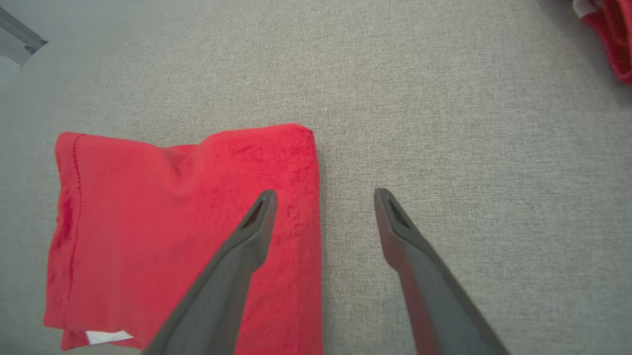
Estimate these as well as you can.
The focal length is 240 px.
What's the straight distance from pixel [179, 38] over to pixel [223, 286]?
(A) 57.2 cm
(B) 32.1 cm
(B) 32.1 cm
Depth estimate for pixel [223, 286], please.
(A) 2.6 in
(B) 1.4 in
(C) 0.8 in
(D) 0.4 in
(A) 2.6 in
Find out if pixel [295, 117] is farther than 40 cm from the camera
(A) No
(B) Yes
(A) No
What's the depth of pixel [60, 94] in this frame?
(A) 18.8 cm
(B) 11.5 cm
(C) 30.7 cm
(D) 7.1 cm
(C) 30.7 cm
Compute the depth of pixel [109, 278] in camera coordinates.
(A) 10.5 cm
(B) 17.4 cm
(B) 17.4 cm
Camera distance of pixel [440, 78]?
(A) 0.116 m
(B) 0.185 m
(B) 0.185 m
